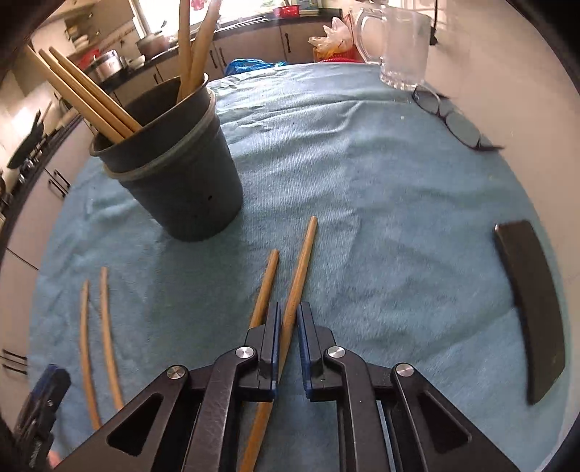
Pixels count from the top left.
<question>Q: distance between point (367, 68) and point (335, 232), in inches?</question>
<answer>Best guess: 15.4 inches.</answer>
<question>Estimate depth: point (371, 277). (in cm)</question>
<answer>Somewhere near 13.1 centimeters.</answer>
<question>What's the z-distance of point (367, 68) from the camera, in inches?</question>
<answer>The depth is 11.8 inches.</answer>
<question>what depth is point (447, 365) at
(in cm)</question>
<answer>Looks like 9.7 centimeters.</answer>
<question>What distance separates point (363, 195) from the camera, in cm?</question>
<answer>About 16.0 centimeters from the camera.</answer>
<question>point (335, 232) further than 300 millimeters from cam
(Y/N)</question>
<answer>N.</answer>
